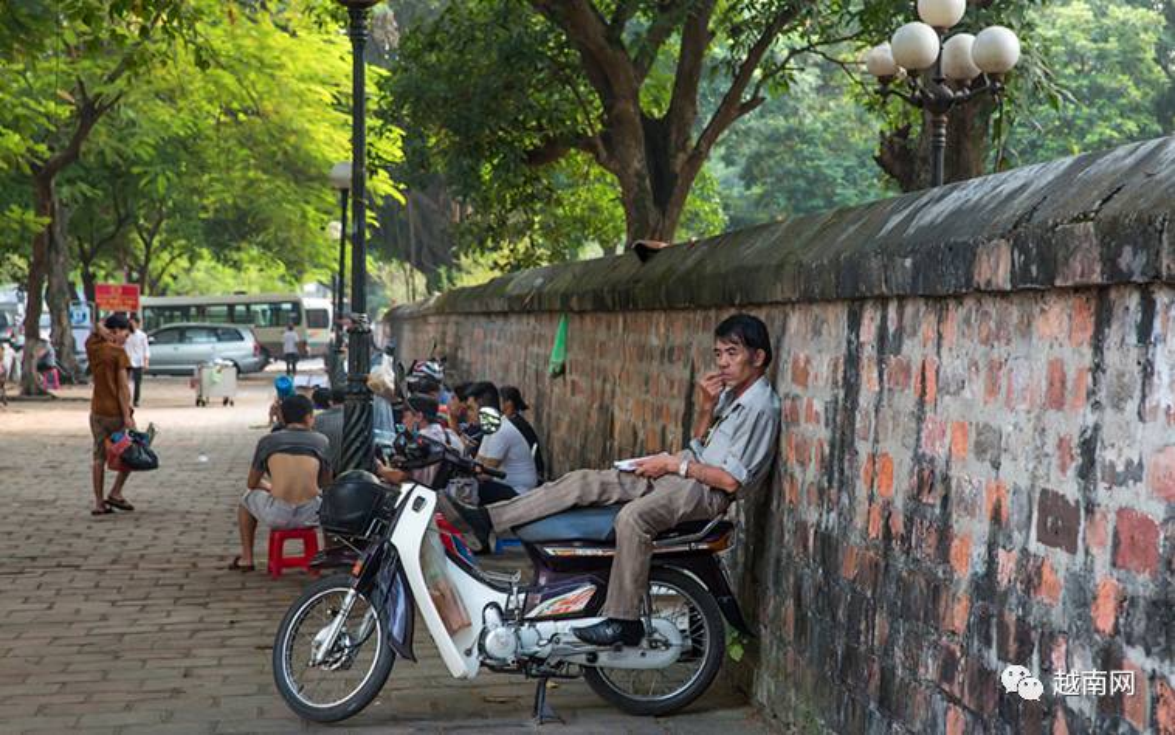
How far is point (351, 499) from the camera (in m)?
6.312
